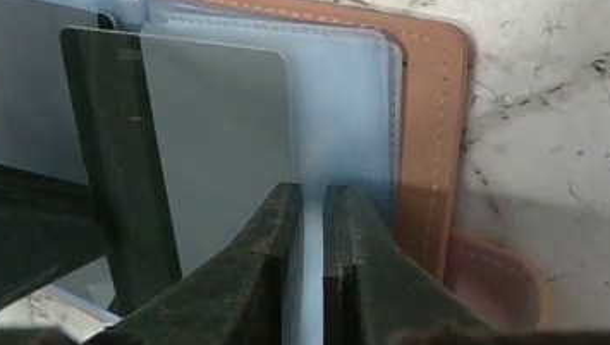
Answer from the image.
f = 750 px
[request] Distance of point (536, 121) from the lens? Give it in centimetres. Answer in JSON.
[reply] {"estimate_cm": 13}
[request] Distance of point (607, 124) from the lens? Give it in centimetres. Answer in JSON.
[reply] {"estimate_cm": 12}
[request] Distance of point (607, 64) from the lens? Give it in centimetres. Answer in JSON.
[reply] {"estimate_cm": 12}
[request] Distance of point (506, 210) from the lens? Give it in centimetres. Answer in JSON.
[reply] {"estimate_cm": 14}
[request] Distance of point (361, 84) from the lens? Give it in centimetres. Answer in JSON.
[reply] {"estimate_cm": 14}
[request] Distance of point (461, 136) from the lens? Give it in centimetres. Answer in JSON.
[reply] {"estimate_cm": 14}
